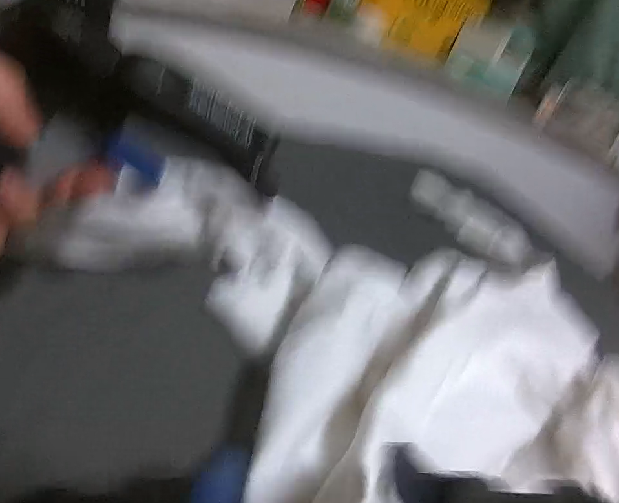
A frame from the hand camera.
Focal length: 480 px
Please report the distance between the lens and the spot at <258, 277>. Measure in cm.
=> About 31.7 centimetres.
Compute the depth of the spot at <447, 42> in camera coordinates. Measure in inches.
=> It's 44.7 inches away.
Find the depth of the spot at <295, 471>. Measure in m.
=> Its depth is about 0.189 metres.
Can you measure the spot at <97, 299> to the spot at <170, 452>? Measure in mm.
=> ~111 millimetres
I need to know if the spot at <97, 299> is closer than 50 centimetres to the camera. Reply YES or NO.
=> YES
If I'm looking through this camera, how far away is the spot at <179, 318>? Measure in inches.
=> Somewhere near 10.8 inches.
